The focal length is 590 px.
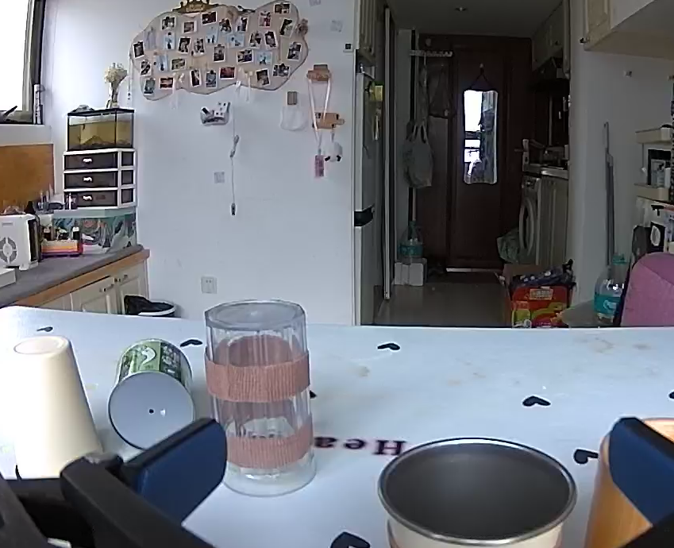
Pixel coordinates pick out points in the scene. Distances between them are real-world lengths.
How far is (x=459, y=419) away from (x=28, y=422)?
1.215 feet

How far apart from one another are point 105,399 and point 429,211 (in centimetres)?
420.8

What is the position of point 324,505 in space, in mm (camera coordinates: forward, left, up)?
(396, 12, -163)

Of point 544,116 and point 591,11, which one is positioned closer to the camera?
point 591,11

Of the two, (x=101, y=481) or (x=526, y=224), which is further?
(x=526, y=224)

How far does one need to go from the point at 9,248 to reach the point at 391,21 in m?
2.861

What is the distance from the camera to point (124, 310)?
8.909 ft

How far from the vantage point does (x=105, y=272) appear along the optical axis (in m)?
2.485

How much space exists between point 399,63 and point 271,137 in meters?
1.854

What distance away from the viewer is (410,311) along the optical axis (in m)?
3.550

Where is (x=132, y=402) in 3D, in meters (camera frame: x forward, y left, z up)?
(0.460, 0.171, -0.104)

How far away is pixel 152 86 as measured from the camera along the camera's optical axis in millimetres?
2742

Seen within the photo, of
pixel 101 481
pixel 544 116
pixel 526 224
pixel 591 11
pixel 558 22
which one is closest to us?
pixel 101 481

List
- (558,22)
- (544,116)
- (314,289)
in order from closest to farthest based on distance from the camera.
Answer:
1. (314,289)
2. (558,22)
3. (544,116)

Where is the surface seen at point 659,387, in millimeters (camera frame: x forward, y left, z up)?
(549, -336, -122)

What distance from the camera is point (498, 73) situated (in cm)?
436.1

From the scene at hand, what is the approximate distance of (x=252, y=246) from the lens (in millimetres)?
2814

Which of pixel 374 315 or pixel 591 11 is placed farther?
pixel 374 315

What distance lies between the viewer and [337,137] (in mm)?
2649

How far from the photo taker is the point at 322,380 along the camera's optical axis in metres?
0.623

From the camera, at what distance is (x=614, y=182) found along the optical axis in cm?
233.6

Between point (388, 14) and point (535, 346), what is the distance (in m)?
3.315

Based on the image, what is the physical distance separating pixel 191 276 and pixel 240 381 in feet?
8.488
